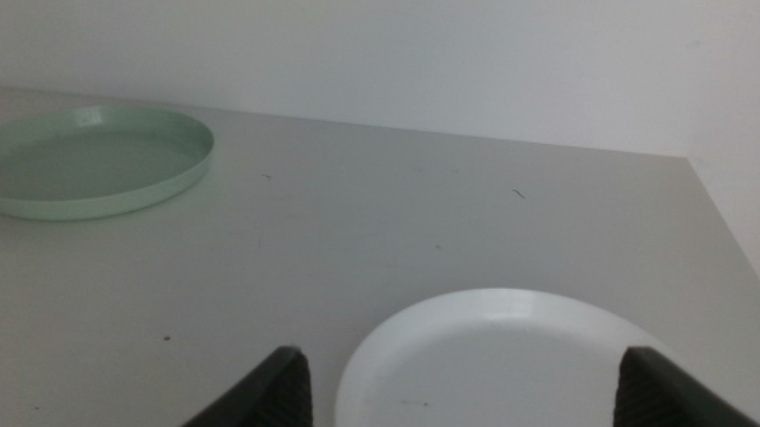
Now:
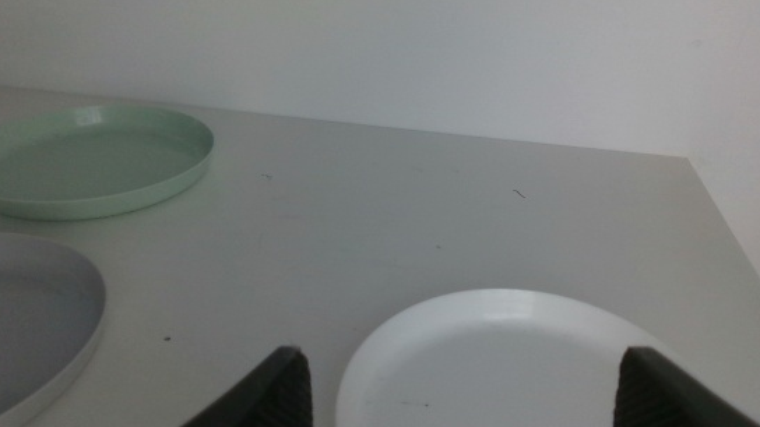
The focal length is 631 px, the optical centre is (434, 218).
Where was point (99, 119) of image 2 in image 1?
[99, 119]
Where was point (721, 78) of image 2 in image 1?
[720, 79]
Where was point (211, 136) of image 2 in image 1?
[211, 136]
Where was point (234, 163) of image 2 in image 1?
[233, 164]
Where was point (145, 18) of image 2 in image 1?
[145, 19]
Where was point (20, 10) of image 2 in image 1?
[20, 11]
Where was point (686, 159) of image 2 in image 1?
[685, 160]
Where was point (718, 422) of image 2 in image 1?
on the gripper
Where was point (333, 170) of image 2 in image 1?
[332, 171]
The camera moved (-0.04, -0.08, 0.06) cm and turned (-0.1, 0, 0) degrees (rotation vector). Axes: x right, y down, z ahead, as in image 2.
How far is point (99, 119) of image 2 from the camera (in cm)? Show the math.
Same point in image 1: (99, 119)
Lens distortion: small
Without the rotation = (99, 119) rotated by (0.1, 0, 0) degrees = (99, 118)
Parallax in y = 118 - 119 = -1 px, too small to triangulate
Depth: about 59.2 cm
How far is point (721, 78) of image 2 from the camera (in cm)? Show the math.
Same point in image 1: (720, 79)
Lens distortion: small
Without the rotation = (720, 79) rotated by (0.1, 0, 0) degrees = (720, 78)
Parallax in x = 720 - 721 = -1 px, too small to triangulate
Depth: about 61.2 cm
